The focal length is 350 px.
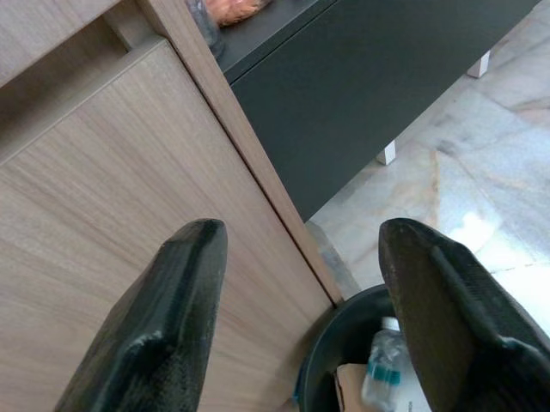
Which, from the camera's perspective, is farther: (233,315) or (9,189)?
(233,315)

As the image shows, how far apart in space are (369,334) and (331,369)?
0.090 meters

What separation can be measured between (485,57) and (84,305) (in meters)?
1.207

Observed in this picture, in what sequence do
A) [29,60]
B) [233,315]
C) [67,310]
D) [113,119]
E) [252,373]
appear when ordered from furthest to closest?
[252,373] → [233,315] → [67,310] → [113,119] → [29,60]

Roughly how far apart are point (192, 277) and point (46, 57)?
0.160 meters

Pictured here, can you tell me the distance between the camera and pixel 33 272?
0.204 metres

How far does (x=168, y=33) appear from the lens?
0.183 meters

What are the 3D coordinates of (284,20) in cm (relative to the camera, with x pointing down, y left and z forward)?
(-22.1, -0.9, 42.1)

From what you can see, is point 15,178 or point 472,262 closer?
point 472,262

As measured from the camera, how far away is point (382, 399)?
49.9cm

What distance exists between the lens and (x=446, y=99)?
3.302 feet

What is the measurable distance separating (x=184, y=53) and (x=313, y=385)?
45.3 centimetres

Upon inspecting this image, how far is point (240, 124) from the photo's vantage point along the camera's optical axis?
24.5cm

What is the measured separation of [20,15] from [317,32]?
0.373 m

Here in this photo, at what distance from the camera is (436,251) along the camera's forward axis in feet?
0.240

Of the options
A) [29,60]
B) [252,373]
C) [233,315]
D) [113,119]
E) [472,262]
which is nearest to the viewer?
[472,262]

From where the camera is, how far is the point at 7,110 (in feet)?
0.536

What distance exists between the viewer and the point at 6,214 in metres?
0.179

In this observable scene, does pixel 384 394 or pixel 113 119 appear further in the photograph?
pixel 384 394

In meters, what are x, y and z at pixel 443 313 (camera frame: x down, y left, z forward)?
(0.021, -0.032, 0.065)

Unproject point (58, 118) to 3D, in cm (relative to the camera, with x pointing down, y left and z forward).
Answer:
(-4.2, 10.9, 17.3)

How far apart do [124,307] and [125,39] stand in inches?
6.29

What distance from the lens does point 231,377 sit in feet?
1.429
